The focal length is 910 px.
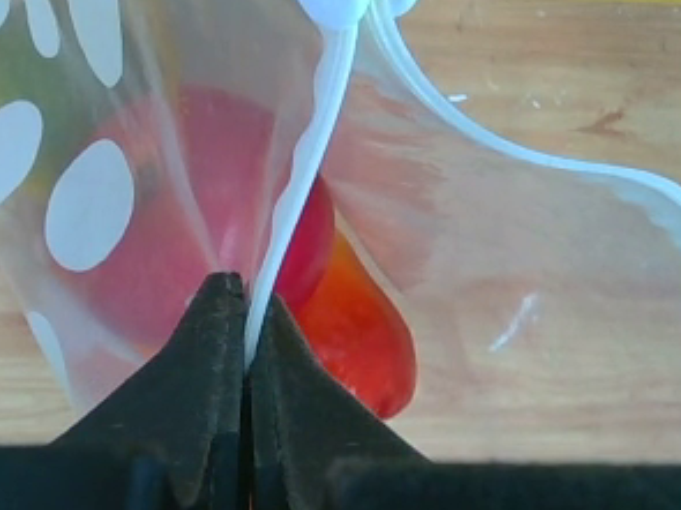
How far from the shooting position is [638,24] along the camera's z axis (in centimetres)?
42.2

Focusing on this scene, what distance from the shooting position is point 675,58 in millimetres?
431

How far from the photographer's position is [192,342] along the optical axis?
0.371 ft

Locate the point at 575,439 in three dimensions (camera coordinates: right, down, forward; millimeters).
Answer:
(111, 87, 450)

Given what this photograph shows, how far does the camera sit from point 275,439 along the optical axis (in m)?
0.085

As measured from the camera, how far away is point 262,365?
0.353 ft

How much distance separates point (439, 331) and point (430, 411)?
37 millimetres

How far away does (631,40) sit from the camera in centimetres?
42.2

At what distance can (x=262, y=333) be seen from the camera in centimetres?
12.1

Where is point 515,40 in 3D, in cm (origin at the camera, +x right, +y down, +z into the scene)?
(7.7, -9.6, 40.5)

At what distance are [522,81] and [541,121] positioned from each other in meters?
0.020

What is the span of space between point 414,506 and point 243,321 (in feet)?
0.298

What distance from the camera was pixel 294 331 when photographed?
122 mm

